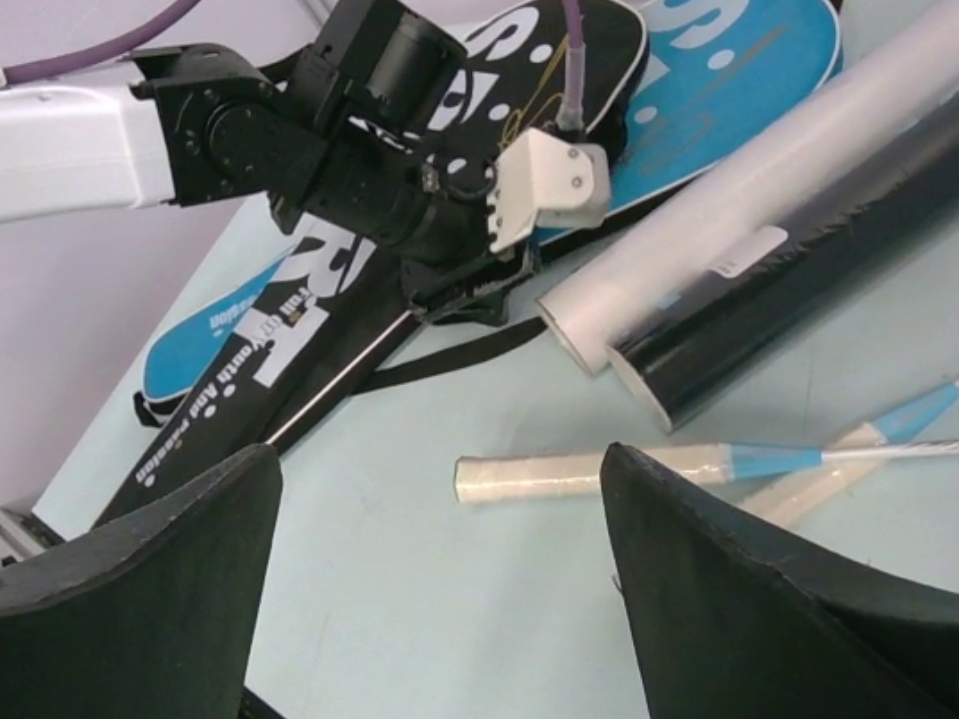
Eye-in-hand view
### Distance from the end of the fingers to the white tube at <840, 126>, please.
40.7 centimeters

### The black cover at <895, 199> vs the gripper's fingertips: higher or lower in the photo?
higher

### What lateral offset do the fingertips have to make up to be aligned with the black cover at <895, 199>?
right 25.1 centimeters

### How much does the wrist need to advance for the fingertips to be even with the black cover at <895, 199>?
23.9 centimeters

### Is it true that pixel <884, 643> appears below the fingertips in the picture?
yes

